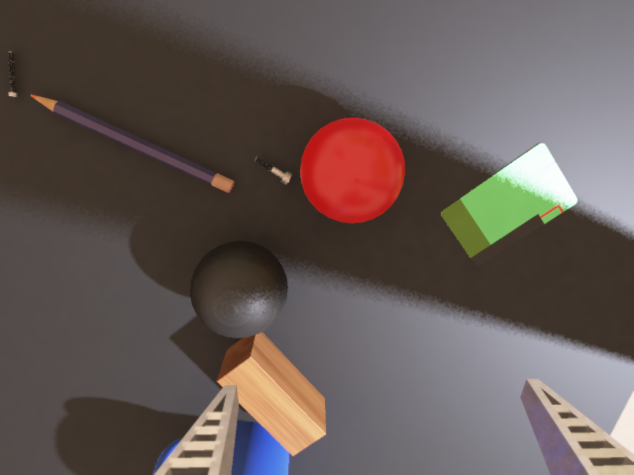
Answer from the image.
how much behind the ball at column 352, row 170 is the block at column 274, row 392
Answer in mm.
70 mm
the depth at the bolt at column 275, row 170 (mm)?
325 mm
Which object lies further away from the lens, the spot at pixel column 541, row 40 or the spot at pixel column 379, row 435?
the spot at pixel column 379, row 435
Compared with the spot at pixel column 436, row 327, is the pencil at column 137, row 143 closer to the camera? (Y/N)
Y
